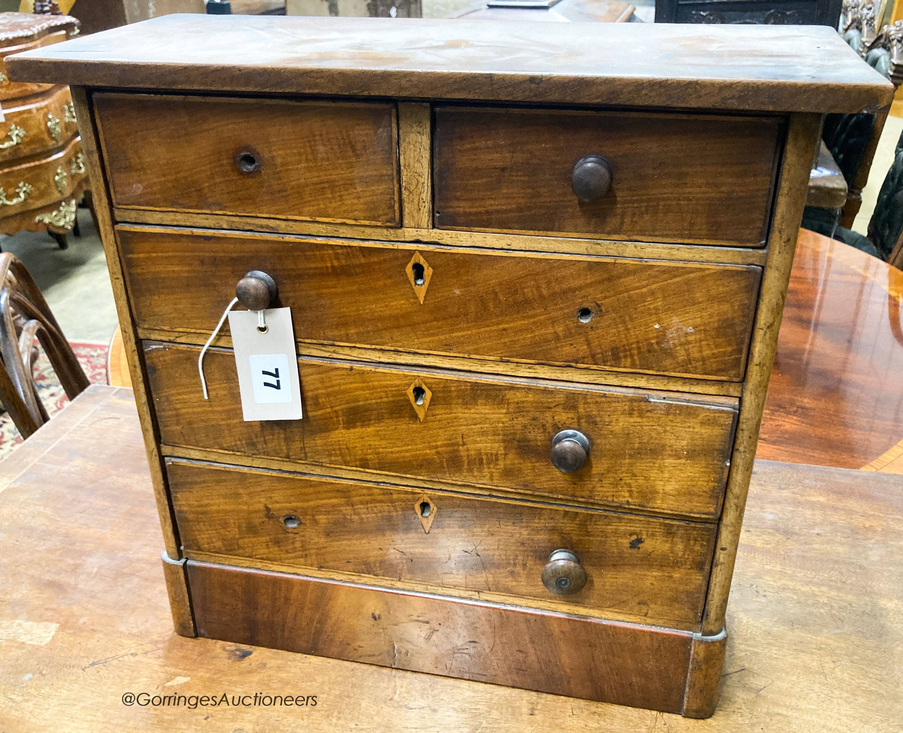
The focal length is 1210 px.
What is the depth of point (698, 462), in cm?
73.4
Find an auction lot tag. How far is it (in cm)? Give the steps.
Location: (266, 364)
Edges: (256, 311), (275, 419)
Apparent span = sqrt((275 - 256)**2 + (419 - 311)**2) = 110 px
Actual span ~ 6.9 cm
Depth = focal length * actual span / apparent span = 1210 * 6.9 / 110 = 75.9 cm
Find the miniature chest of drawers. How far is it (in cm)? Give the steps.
Location: (457, 325)
Edges: (52, 47), (735, 527)
Apparent span = sqrt((735 - 52)**2 + (527 - 47)**2) = 835 px
Actual span ~ 50.8 cm
Depth = focal length * actual span / apparent span = 1210 * 50.8 / 835 = 73.6 cm
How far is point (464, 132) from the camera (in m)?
0.69
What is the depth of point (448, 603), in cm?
82.0
